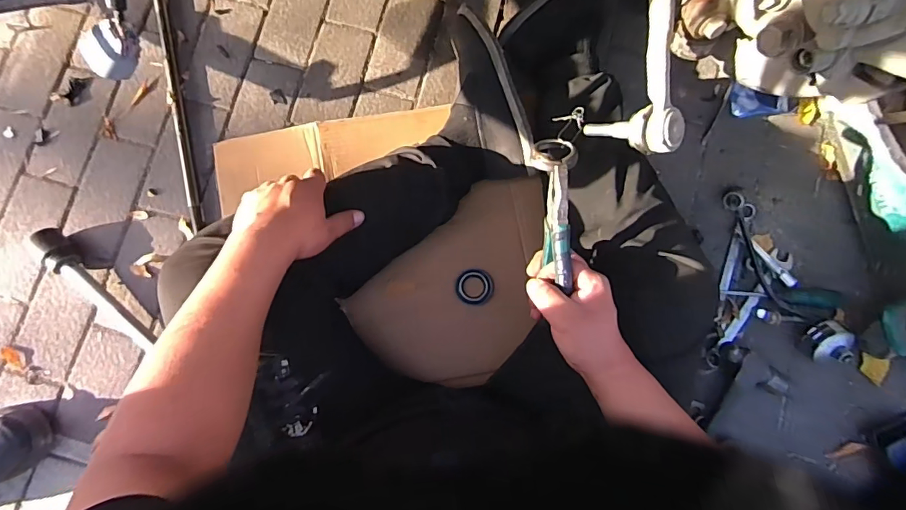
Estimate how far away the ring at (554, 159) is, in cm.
51.4
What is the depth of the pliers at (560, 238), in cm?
51.3
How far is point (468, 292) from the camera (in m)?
0.736
